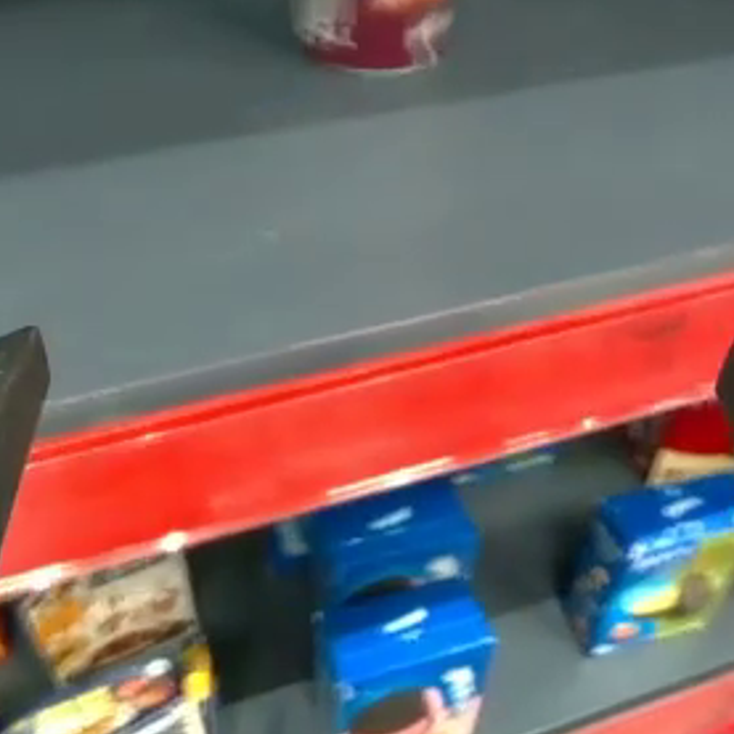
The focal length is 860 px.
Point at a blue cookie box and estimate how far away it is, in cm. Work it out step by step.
Pixel: (401, 533)
Edges: (316, 562), (473, 522)
Span in the image = √((473 - 316)² + (562 - 522)²) = 162 px
Actual span ≈ 9.6 cm
Depth = focal length × actual span / span in the image = 860 × 9.6 / 162 = 51.0 cm
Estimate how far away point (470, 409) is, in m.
0.257
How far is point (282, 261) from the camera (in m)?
0.263
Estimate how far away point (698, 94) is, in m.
0.342
